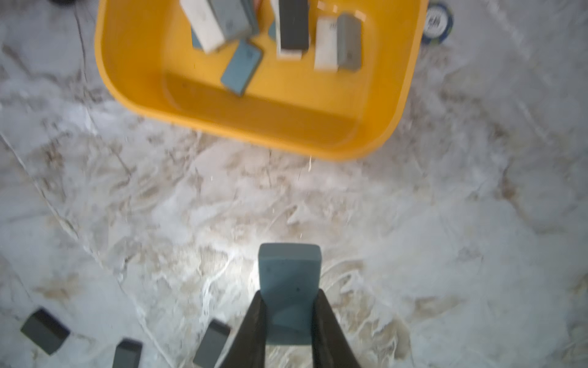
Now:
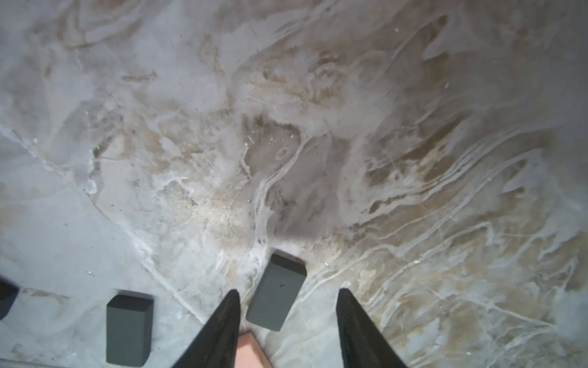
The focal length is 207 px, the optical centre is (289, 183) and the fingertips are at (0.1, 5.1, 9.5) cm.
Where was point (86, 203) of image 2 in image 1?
[116, 285]
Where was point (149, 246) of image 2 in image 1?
[144, 312]
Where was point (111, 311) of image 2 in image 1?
[118, 350]
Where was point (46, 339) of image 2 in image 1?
[76, 367]
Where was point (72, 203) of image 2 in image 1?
[109, 285]
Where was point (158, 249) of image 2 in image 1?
[149, 314]
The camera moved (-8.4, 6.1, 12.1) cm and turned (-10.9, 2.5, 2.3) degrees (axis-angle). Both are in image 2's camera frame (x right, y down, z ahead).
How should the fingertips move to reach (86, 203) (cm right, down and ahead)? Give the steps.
Same point in image 1: (116, 285)
Lens distortion: small, but non-square pixels can throw off triangulation
Estimated depth ≈ 12.4 cm
Right of the camera = (x - centre x) · depth / focal length = (86 - 289) · 12.4 / 207 = -12.2 cm
Down from the camera = (y - centre y) · depth / focal length = (203 - 183) · 12.4 / 207 = 1.2 cm
From the fingertips = (right, down, depth) - fingertips = (-12.2, 1.2, 12.4) - (0.1, 5.1, 9.5) = (-12.3, -3.9, 2.9) cm
Between the fingers? no
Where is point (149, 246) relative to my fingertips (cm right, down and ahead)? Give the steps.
Same point in image 1: (144, 312)
Lens distortion: small, but non-square pixels can throw off triangulation
Estimated depth ≈ 13.1 cm
Right of the camera ≈ -8.9 cm
Down from the camera ≈ 3.7 cm
From the fingertips = (right, down, depth) - fingertips = (-8.9, 3.7, 13.1) - (0.1, 5.1, 9.5) = (-9.0, -1.4, 3.6) cm
Between the fingers? no
